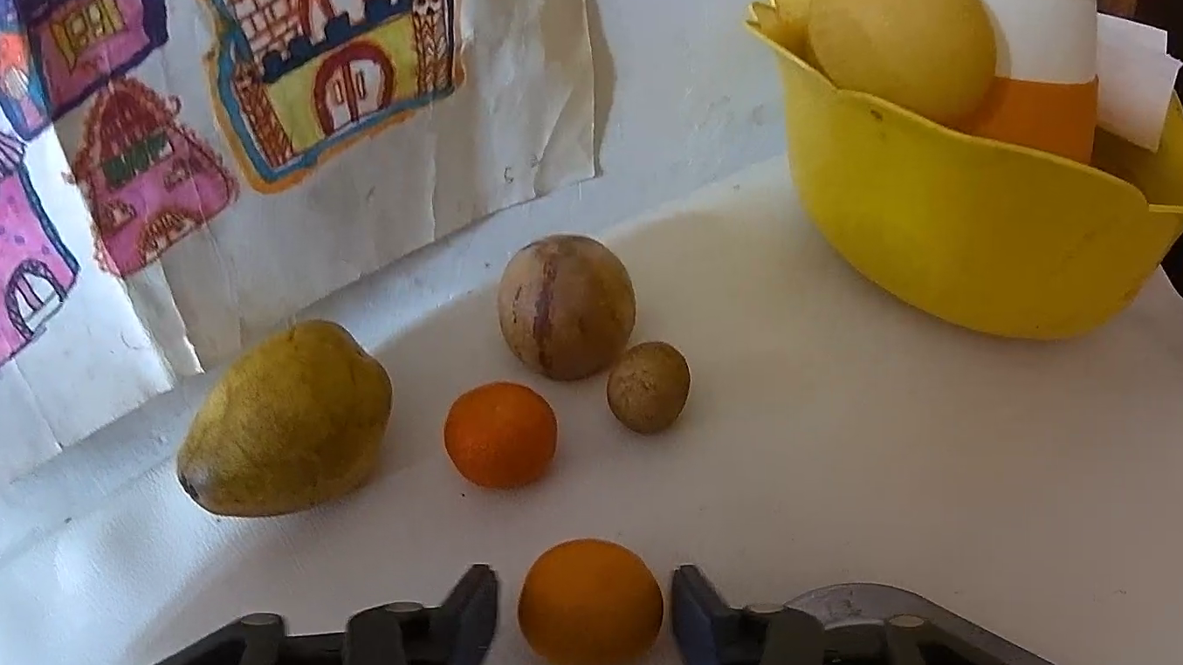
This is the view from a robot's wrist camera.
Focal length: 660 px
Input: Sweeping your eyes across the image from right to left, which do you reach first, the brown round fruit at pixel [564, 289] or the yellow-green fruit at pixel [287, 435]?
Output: the brown round fruit
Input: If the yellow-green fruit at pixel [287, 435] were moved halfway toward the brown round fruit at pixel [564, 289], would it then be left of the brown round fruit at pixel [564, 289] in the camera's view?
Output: yes
